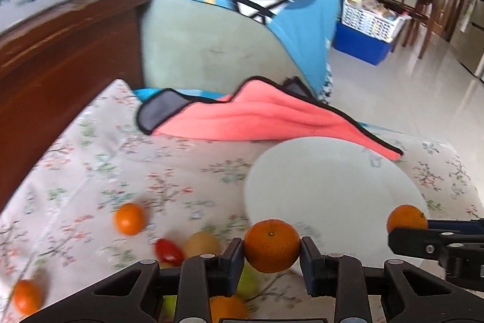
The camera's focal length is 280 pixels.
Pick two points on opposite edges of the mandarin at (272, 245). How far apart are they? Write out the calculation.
True span ~ 2.9 cm
Opposite edges: (272, 219), (272, 273)
Span in the image = 273 - 219 = 54 px
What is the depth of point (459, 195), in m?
0.333
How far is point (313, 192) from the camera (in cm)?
28.9
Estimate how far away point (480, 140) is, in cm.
119.3
